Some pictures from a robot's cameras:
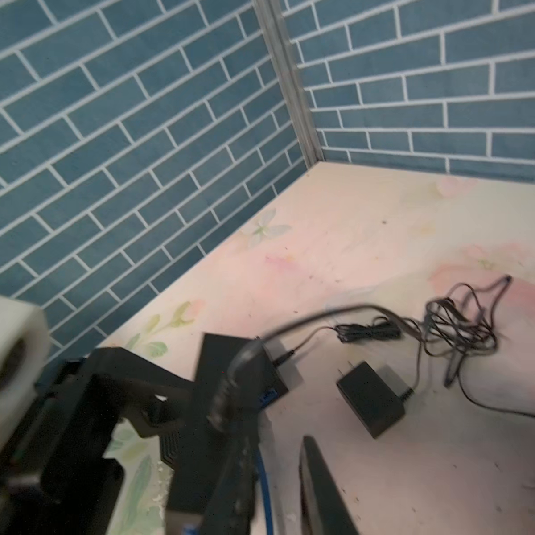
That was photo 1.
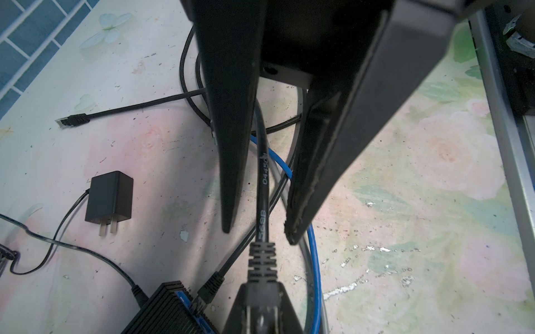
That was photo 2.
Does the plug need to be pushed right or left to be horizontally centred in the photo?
Right.

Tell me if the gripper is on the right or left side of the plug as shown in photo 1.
Left.

